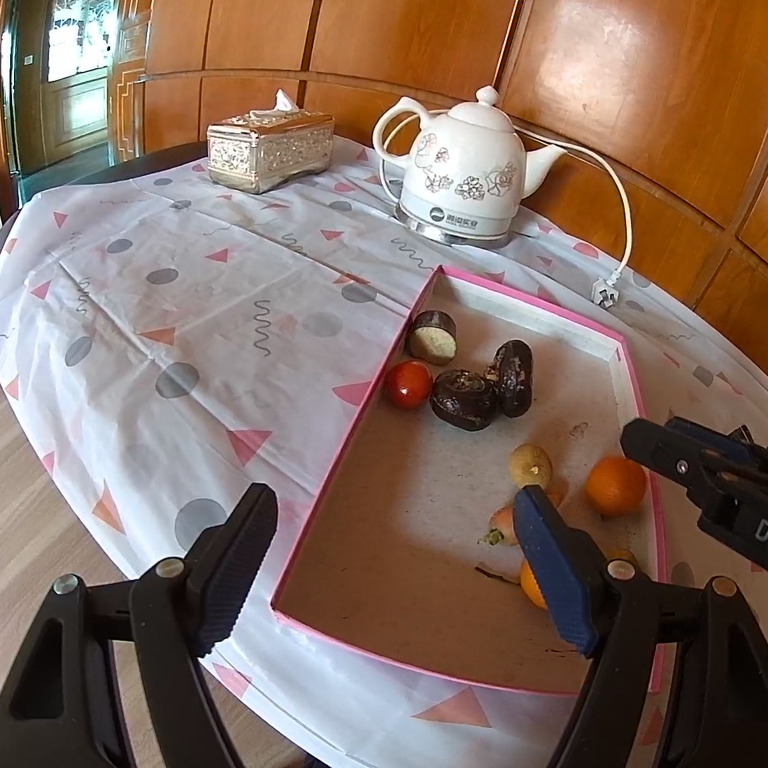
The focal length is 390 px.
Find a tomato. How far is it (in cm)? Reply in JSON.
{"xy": [409, 381], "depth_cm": 22.9}
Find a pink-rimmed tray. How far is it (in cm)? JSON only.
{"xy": [381, 576], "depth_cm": 16.8}
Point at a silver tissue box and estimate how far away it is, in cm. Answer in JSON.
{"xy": [261, 148], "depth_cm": 42.4}
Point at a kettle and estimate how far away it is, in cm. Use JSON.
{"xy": [469, 171], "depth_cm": 37.8}
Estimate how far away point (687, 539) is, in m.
0.209
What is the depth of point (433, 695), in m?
0.133
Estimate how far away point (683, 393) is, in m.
0.335
